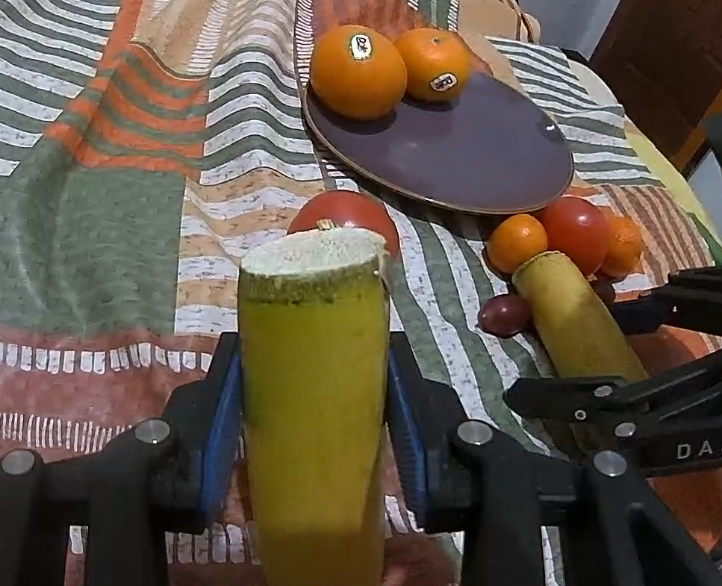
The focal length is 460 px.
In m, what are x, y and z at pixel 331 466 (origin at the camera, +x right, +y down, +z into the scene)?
(-0.006, 0.040, 0.099)

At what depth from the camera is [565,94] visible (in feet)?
1.36

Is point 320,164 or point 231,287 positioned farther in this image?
point 320,164

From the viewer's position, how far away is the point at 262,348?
9.4cm

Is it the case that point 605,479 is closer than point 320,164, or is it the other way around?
point 605,479

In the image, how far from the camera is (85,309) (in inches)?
6.52

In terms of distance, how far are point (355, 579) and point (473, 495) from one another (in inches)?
2.48

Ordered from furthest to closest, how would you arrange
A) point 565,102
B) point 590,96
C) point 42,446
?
point 590,96 > point 565,102 > point 42,446

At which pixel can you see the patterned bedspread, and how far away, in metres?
[77, 225], 0.179 metres

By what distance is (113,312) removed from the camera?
0.549ft

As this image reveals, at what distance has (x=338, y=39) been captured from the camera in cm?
25.2

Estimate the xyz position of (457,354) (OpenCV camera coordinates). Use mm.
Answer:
(42, 28, 198)

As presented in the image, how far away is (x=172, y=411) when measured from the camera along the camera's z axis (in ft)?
0.28

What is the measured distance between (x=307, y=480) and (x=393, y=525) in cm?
6.8

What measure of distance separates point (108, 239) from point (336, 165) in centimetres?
13.3

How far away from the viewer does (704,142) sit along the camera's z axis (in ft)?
3.40

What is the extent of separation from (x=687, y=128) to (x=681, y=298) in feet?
6.63

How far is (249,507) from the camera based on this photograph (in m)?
0.14

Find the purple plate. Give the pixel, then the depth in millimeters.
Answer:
(465, 151), 301 millimeters
